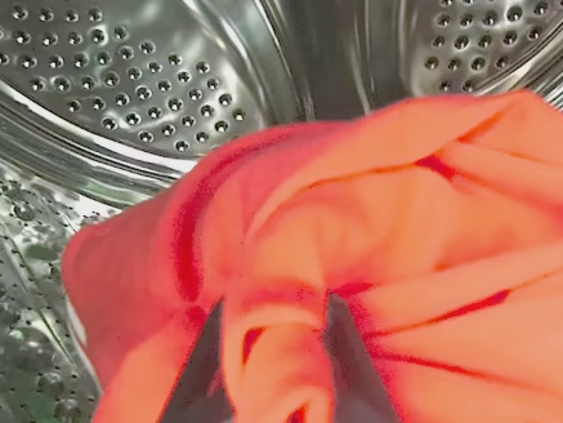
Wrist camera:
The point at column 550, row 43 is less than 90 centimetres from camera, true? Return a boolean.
true
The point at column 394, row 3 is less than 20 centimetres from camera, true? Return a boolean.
false
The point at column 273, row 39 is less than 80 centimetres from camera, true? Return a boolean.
true
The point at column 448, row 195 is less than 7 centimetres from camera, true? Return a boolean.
false
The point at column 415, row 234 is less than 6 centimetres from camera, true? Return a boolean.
false
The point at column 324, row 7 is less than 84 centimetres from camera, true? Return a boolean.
true
